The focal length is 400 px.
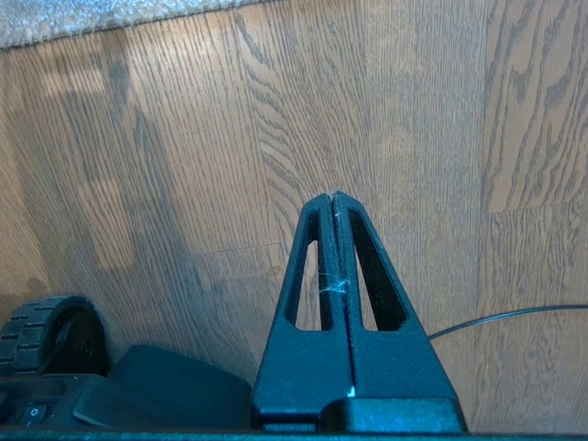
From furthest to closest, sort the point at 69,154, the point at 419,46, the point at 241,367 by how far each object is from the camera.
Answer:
the point at 241,367
the point at 69,154
the point at 419,46

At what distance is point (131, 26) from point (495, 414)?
742 millimetres

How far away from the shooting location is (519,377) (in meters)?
0.591

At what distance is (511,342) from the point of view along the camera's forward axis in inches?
22.07

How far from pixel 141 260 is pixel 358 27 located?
38.3 centimetres

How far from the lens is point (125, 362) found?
1.764 feet

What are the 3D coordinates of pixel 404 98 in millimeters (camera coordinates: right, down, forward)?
(120, -133, 426)

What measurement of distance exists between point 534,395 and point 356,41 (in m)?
0.593

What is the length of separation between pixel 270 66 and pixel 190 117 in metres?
0.105

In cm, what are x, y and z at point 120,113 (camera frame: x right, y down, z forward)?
(-19.2, -11.8, 43.9)

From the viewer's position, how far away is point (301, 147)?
45.2cm

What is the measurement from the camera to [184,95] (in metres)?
0.430

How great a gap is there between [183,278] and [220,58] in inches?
11.06

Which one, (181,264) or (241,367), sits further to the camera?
(241,367)

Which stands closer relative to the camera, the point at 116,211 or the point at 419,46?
the point at 419,46

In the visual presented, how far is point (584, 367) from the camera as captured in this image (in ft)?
1.911

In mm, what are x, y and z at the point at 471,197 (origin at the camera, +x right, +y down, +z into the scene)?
(214, -27, 471)

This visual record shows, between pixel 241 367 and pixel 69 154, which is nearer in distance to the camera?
pixel 69 154

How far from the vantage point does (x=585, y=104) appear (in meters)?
0.425

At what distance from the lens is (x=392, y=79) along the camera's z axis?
0.419 meters

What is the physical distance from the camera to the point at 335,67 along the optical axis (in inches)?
16.37

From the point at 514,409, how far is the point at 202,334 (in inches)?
19.96

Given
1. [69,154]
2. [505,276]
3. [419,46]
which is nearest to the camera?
[419,46]
